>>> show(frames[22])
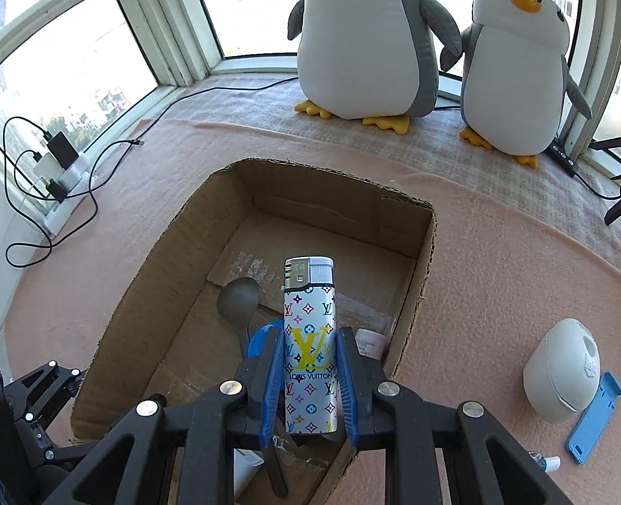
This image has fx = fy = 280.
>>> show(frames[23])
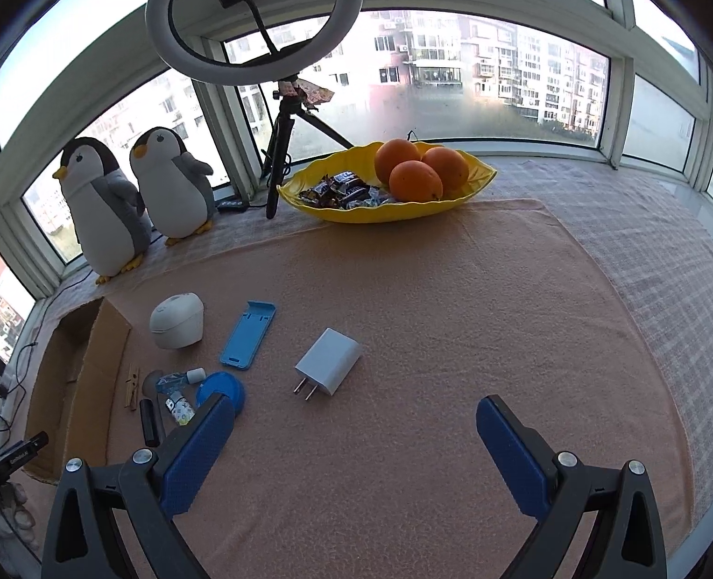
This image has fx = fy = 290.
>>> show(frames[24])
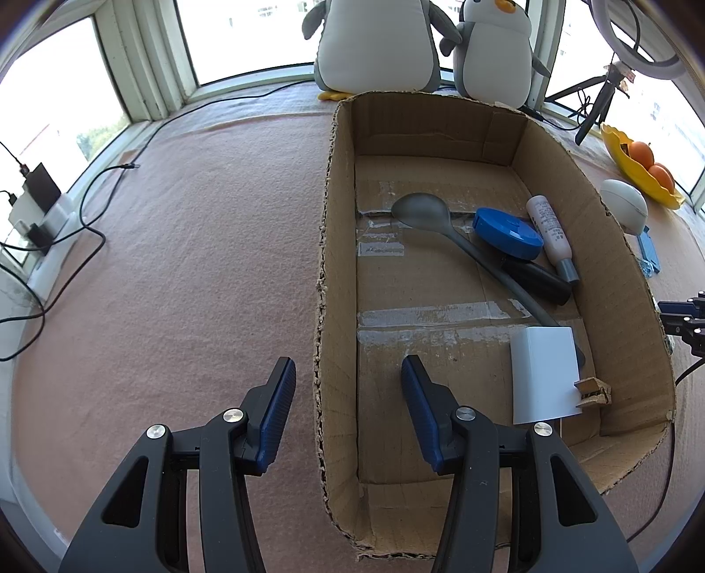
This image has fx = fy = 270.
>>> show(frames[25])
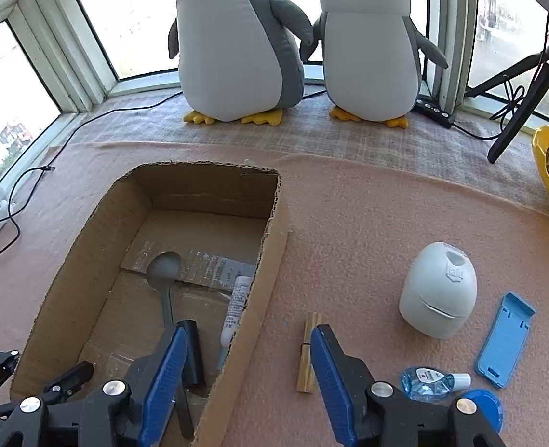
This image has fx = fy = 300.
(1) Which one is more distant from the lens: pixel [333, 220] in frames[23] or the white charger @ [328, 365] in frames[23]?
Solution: pixel [333, 220] in frames[23]
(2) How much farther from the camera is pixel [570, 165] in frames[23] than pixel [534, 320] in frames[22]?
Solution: 32 cm
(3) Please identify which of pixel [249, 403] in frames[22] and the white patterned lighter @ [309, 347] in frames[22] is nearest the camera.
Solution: pixel [249, 403] in frames[22]
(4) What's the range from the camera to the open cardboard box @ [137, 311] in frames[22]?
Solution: 17 cm
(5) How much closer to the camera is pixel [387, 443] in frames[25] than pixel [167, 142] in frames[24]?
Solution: 24 cm
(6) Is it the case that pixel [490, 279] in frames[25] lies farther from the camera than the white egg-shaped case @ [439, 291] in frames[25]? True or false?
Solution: true
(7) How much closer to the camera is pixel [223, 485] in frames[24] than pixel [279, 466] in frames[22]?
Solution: 9 cm
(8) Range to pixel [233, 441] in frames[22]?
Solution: 6 cm
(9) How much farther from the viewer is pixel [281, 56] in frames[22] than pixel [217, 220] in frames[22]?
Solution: 21 cm
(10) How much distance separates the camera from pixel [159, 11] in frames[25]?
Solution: 42 cm
